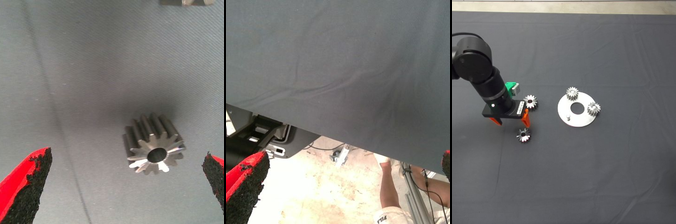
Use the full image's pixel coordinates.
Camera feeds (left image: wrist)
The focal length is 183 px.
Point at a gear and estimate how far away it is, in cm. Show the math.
Pixel: (154, 149)
Endpoints: (153, 113), (157, 171)
Size in pixels = sqrt((157 - 153)**2 + (171 - 113)**2) = 58 px
Actual size ~ 4.5 cm
Depth = focal length * actual size / size in pixels = 183 * 4.5 / 58 = 14.2 cm
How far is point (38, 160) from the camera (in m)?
0.080
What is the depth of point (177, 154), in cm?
13.2
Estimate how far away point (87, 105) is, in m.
0.131
